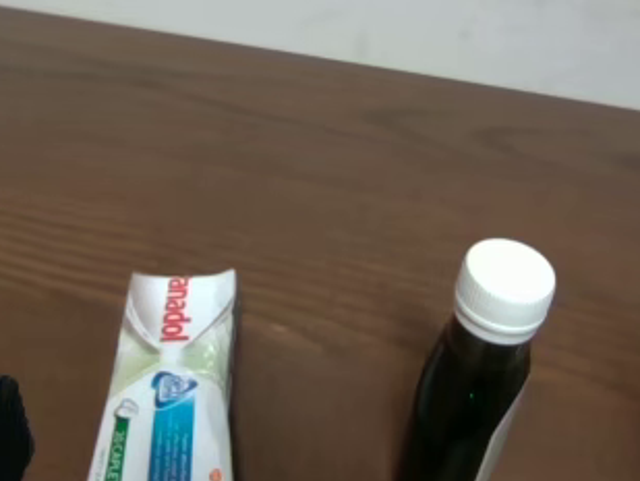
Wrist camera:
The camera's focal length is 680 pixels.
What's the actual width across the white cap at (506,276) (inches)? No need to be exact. 1 inch
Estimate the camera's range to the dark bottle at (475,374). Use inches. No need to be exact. 9 inches
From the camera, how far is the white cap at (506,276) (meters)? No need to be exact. 0.21 meters
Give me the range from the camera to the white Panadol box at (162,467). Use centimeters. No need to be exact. 23 centimeters
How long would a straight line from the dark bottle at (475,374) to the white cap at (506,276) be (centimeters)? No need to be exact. 3 centimeters
